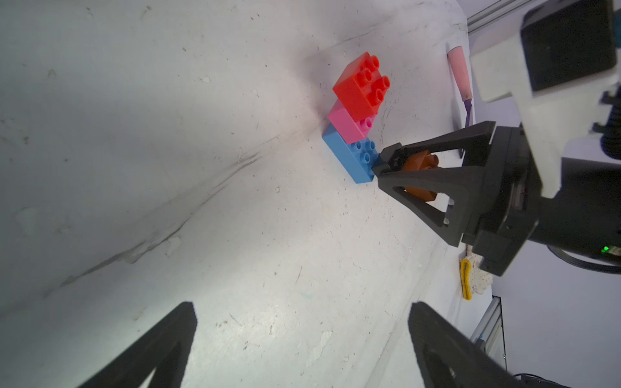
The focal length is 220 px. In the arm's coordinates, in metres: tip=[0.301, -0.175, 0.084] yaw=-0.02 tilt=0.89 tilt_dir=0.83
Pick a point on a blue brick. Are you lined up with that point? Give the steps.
Blue brick: pixel (356, 155)
Spot straight below the gripper: (243, 284)
Error right in the image: about 0.098 m
Error up in the image: about 0.097 m
Image right, in the arm's axes = (cos(yaw), sin(yaw)) = (cos(-0.02), sin(-0.02)) = (1.000, -0.020)
Image up, in the arm's axes = (-sin(yaw), cos(yaw)) = (0.020, 1.000)
Move = error right * image right + error up * image up = 0.098 * (1.000, -0.020) + 0.097 * (0.020, 1.000) = (0.100, 0.095) m
Goal = tip + move = (0.301, -0.175) + (0.100, 0.095) = (0.401, -0.080) m
Length of the move = sqrt(0.100^2 + 0.095^2) = 0.138 m
Lined up (within 0.02 m)? 0.138 >= 0.02, so no
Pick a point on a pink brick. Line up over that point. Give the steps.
Pink brick: pixel (352, 130)
Spot straight below the gripper: (243, 284)
Error right in the image: about 0.073 m
Error up in the image: about 0.108 m
Image right, in the arm's axes = (cos(yaw), sin(yaw)) = (cos(-0.02), sin(-0.02)) = (1.000, -0.020)
Image up, in the arm's axes = (-sin(yaw), cos(yaw)) = (0.020, 1.000)
Move = error right * image right + error up * image up = 0.073 * (1.000, -0.020) + 0.108 * (0.020, 1.000) = (0.075, 0.107) m
Goal = tip + move = (0.301, -0.175) + (0.075, 0.107) = (0.376, -0.068) m
Length of the move = sqrt(0.075^2 + 0.107^2) = 0.131 m
Lined up to begin with (within 0.02 m)? 0.131 >= 0.02, so no
